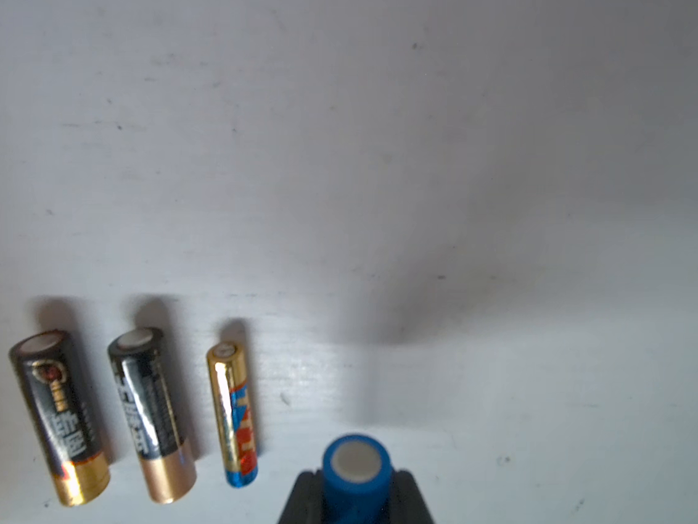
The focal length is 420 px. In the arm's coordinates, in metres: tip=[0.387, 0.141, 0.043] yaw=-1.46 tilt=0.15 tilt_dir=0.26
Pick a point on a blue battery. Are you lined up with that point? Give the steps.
Blue battery: at (358, 470)
Where the gripper would land: (348, 493)
Gap right in the picture ≈ 0.003 m
Gap up in the picture ≈ 0.014 m
Picture right, in the arm's axes = (cos(yaw), sin(yaw)) = (cos(-1.46), sin(-1.46)) = (0.111, -0.994)
Picture up, in the arm's axes = (-sin(yaw), cos(yaw)) = (0.994, 0.111)
Move = gap right * picture right + gap up * picture up = 0.003 * (0.111, -0.994) + 0.014 * (0.994, 0.111) = (0.014, -0.001) m
Target = tip + move = (0.387, 0.141) + (0.014, -0.001) = (0.401, 0.140) m
Length of the move = sqrt(0.014^2 + (-0.001)^2) = 0.014 m
Lined up (within 0.02 m)? 0.014 < 0.02, so yes
